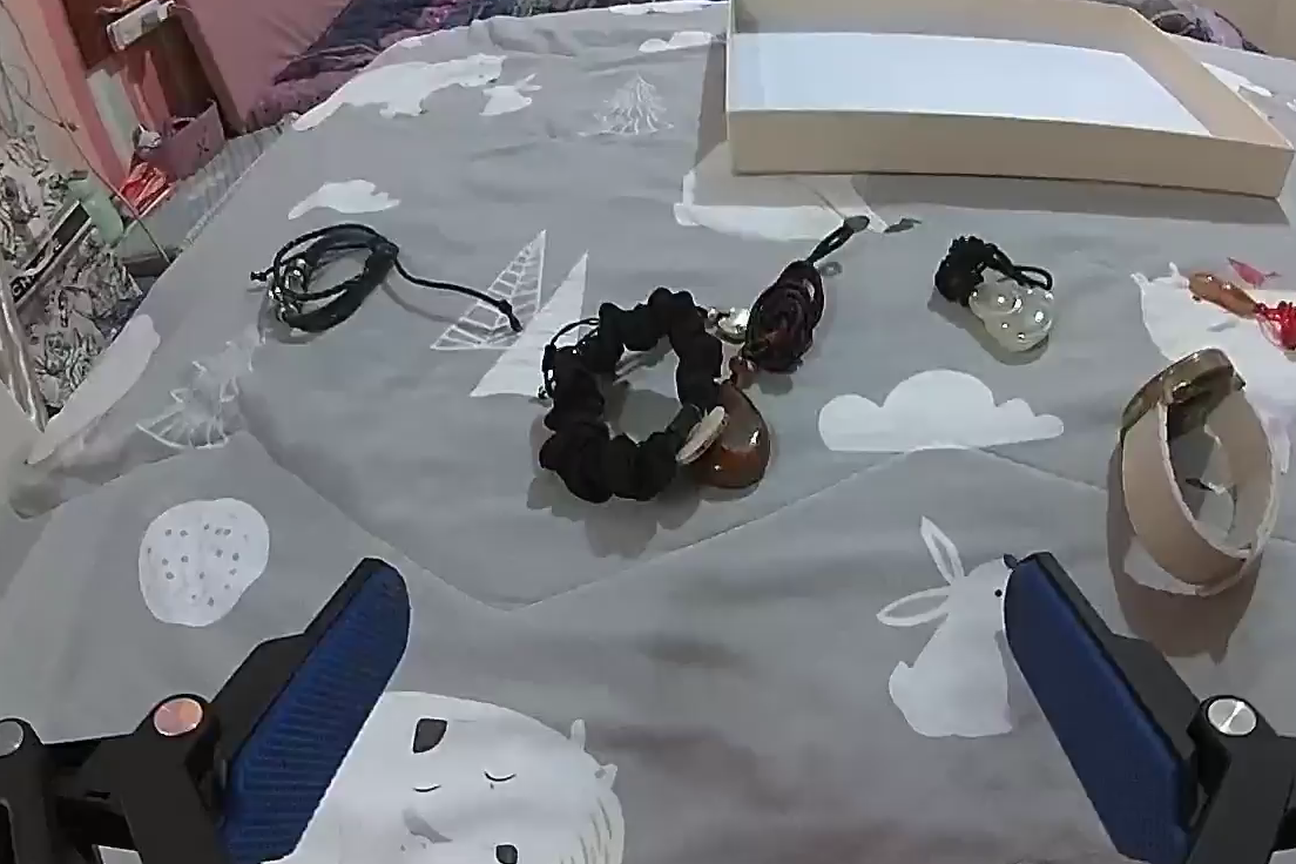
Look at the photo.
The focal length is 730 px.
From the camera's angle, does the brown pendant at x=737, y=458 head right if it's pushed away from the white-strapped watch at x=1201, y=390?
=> No
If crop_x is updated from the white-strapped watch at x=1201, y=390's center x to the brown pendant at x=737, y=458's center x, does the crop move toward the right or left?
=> Left
